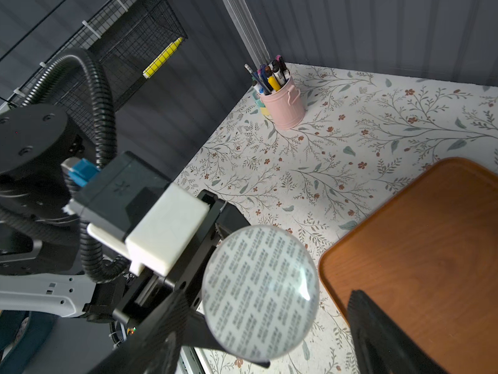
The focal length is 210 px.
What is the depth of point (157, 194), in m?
0.091
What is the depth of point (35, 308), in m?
0.351
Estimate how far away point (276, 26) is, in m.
0.659
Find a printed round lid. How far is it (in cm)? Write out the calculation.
Pixel: (260, 292)
Edges: (202, 301), (319, 286)
Apparent size = √((319 − 202)² + (301 − 286)²) = 118 px
Real size ≈ 5.4 cm
Depth = focal length × real size / apparent size = 210 × 5.4 / 118 = 9.6 cm
